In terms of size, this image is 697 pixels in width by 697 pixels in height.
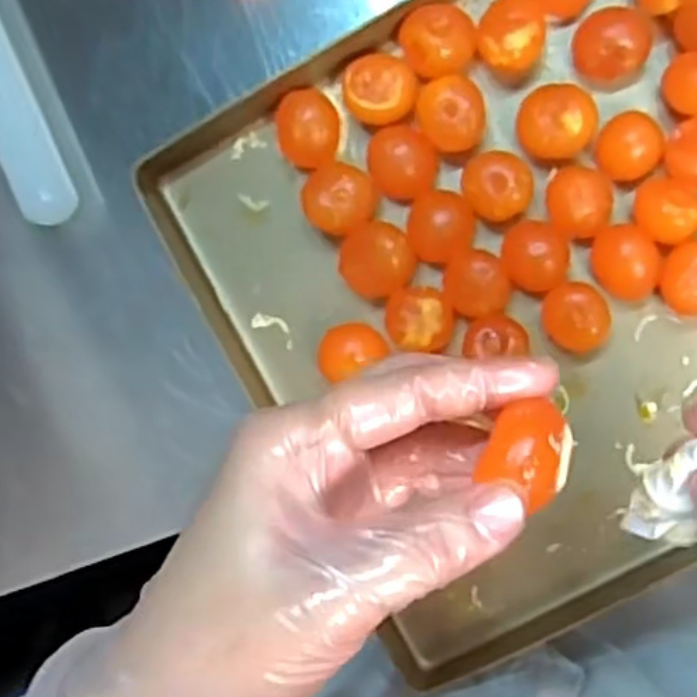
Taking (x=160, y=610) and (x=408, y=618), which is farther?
(x=408, y=618)

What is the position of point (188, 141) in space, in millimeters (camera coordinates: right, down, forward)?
(-72, -95, 441)

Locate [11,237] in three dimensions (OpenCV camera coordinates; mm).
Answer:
(-319, -104, 941)

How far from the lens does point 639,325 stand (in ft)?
1.346

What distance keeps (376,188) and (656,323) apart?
145 mm

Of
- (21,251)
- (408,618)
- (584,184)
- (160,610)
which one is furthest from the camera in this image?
(21,251)

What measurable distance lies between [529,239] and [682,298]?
73mm

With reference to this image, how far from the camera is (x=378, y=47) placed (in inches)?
17.12

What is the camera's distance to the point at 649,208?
1.298 feet

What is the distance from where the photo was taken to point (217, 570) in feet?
0.736

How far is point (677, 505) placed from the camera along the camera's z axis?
234 mm

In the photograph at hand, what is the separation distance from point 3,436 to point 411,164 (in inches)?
27.44

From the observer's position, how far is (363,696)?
18.39 inches

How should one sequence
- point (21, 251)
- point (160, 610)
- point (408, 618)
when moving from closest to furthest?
point (160, 610), point (408, 618), point (21, 251)

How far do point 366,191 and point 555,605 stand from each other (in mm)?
214

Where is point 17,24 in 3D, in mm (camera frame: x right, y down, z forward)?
(-159, -157, 484)

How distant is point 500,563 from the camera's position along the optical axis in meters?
0.430

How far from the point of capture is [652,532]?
24.3 centimetres

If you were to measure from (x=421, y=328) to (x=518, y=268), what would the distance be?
5.2cm

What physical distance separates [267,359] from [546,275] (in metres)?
0.142

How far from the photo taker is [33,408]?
983mm

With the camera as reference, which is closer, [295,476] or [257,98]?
[295,476]

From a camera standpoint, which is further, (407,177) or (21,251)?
(21,251)
